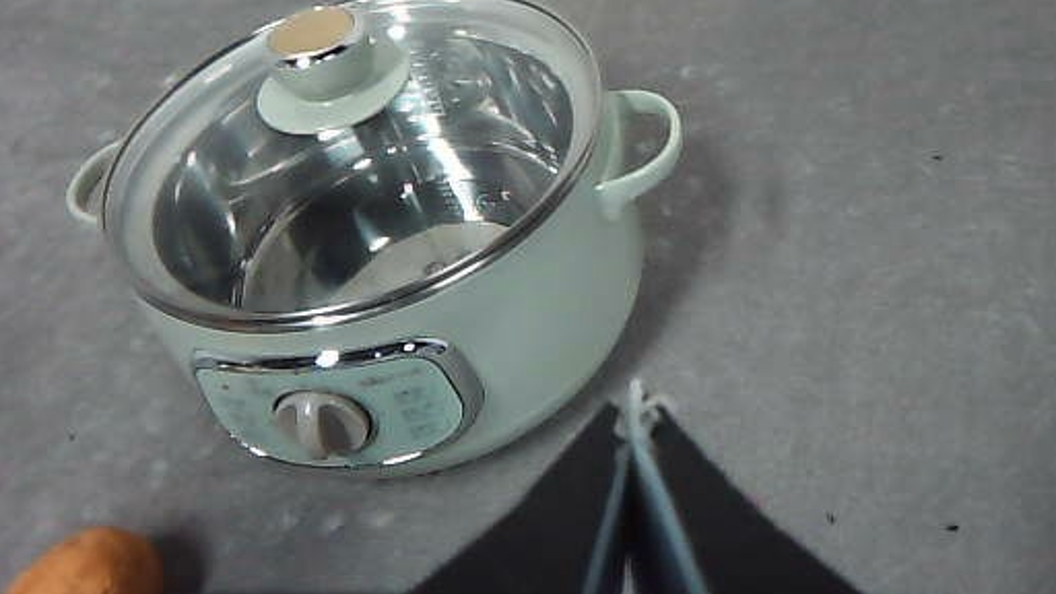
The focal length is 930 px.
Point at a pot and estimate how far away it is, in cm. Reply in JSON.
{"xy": [378, 318], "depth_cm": 36.5}
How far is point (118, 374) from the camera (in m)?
0.538
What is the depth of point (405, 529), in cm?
44.5
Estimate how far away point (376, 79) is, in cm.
41.3
